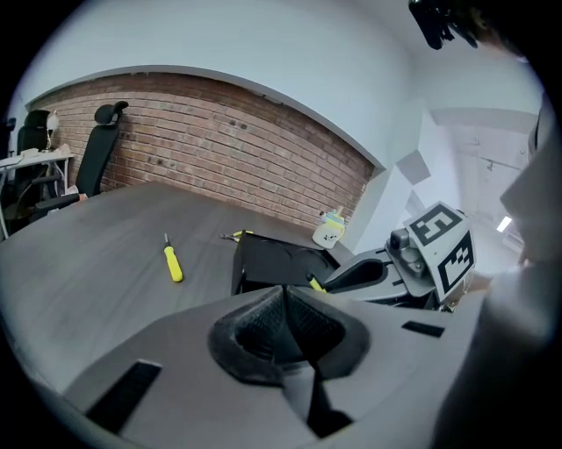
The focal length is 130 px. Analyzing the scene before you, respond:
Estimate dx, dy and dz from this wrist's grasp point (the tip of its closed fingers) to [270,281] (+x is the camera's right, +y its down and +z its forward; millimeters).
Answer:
(-24, 34, 79)

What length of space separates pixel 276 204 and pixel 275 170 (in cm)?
22.5

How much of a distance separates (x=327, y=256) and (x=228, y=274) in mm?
251

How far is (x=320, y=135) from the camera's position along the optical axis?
0.775 metres

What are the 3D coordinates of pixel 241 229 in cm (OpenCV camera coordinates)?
(-14.3, 2.2, 46.4)

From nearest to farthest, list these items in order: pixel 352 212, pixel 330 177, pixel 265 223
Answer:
pixel 265 223 < pixel 330 177 < pixel 352 212

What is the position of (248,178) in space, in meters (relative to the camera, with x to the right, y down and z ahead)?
(-0.208, -0.278, 0.783)

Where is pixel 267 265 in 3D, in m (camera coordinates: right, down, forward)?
(-0.025, 0.073, 0.222)

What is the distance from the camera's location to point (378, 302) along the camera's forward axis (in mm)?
114

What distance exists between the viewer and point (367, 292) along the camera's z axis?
129mm

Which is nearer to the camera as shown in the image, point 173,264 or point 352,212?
point 173,264

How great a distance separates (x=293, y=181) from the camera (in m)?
0.856

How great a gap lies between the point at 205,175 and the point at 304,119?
709 mm

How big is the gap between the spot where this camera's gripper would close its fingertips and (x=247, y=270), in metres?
0.101

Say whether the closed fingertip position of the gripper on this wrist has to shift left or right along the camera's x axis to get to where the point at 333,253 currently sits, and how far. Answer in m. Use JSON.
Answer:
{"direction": "right", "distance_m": 0.233}

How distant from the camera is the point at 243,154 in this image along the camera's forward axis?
2.374 feet

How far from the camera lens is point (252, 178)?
0.788 metres

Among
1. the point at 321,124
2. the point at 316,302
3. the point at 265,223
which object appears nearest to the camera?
the point at 316,302

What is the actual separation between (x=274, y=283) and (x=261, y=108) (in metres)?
0.904

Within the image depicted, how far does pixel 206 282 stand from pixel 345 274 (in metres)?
0.233

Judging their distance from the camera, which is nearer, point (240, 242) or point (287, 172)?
point (240, 242)

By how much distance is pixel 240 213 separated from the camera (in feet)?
1.982

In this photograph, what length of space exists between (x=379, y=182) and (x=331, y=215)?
0.673 metres

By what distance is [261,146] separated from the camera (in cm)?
72.8

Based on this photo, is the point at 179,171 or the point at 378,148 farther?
the point at 378,148

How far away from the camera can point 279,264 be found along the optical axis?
239mm

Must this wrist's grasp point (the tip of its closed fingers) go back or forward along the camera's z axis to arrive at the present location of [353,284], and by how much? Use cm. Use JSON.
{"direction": "forward", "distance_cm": 7.0}
